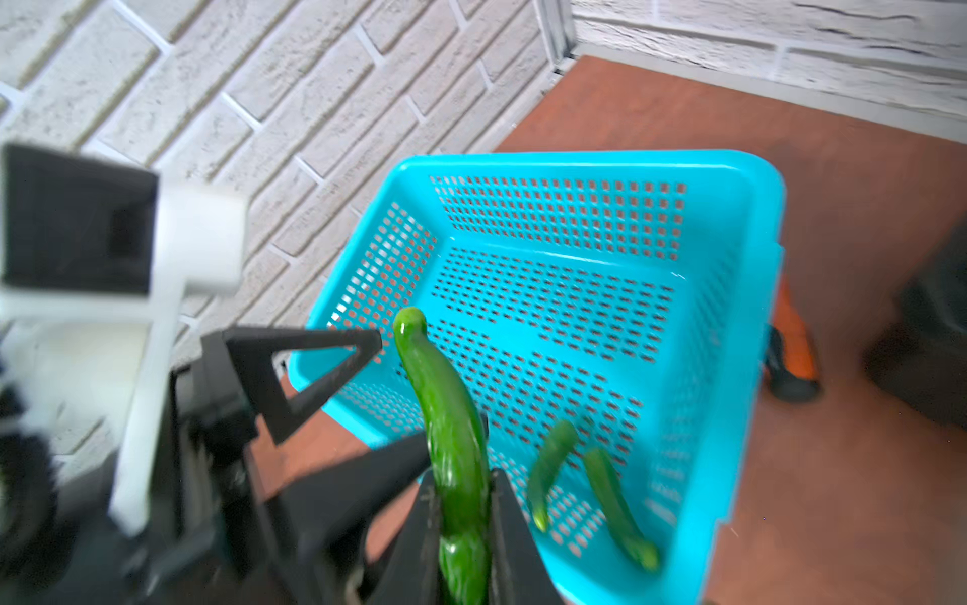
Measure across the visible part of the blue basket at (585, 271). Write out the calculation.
Physical size ≈ 36.8 cm
Edge pixels: (312, 312), (753, 395)
Size in the image = √((753 − 312)² + (395 − 312)²) = 449 px
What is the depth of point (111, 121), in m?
0.34
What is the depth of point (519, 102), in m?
0.56
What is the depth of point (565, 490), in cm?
26.2
